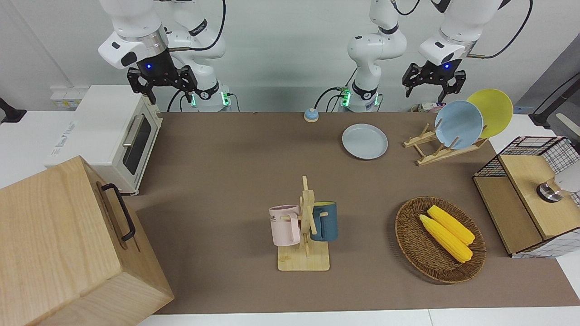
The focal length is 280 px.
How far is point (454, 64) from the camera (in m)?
0.68
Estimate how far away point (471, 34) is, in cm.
60.5
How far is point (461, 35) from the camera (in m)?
0.61
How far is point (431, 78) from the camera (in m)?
0.74
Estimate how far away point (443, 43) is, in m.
0.64
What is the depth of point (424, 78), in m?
0.75
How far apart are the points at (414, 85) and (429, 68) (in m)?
0.07
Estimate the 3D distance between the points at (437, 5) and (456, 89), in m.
0.24
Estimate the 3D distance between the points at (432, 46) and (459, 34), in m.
0.06
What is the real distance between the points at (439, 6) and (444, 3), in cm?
1.6
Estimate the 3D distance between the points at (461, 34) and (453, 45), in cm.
2.6
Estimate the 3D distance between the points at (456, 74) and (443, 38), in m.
0.14
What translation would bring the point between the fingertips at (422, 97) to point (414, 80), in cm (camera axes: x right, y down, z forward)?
-4.0, -4.0, -3.3
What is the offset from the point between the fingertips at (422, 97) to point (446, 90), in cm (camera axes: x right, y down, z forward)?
3.9, -0.6, -5.3
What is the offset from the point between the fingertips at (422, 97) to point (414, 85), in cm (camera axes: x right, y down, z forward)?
-4.5, -2.4, -4.5
